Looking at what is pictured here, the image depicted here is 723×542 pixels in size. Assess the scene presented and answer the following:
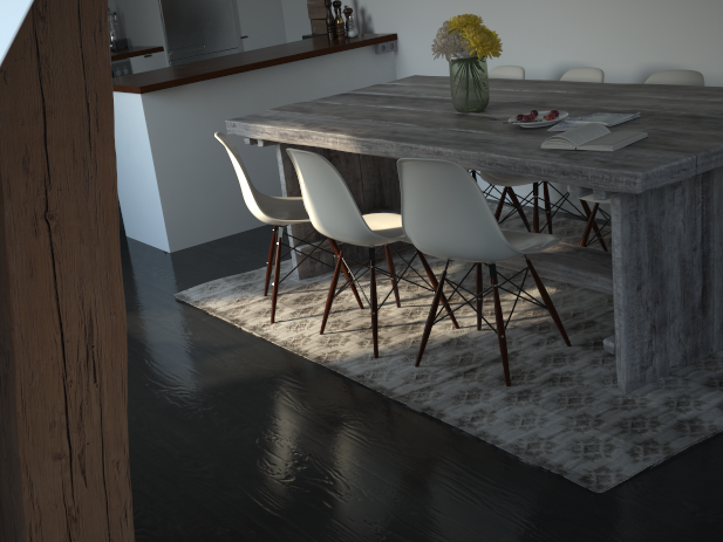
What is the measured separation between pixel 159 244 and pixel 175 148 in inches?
21.9

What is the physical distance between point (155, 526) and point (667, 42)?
3.17 meters

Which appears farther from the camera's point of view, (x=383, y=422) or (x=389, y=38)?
(x=389, y=38)

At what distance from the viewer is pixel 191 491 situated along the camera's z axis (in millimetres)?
3068

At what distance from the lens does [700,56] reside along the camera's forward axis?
462 cm

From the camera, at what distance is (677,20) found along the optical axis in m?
4.66

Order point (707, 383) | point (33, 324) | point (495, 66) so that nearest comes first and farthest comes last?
point (33, 324), point (707, 383), point (495, 66)

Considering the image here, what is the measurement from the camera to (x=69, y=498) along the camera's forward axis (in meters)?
1.33

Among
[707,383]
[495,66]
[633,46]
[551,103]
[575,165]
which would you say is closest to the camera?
[575,165]

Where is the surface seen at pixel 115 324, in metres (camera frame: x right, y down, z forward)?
(-0.32, 0.07, 1.32)

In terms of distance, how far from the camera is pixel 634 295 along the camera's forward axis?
3.30 metres

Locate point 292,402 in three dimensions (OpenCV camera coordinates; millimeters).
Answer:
(-242, 459, 3608)

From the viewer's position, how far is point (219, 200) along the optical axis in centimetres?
582

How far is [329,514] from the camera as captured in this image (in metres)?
2.86

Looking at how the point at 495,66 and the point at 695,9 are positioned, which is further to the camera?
the point at 495,66

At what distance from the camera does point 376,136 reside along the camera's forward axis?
12.8ft

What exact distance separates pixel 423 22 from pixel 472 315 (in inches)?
95.5

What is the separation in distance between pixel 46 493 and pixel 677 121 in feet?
8.84

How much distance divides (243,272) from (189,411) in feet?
5.34

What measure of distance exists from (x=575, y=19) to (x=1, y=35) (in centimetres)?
475

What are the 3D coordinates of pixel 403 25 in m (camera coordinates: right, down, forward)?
(0.24, -1.43, 6.19)

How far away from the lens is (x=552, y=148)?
3302 mm

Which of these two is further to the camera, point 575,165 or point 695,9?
point 695,9
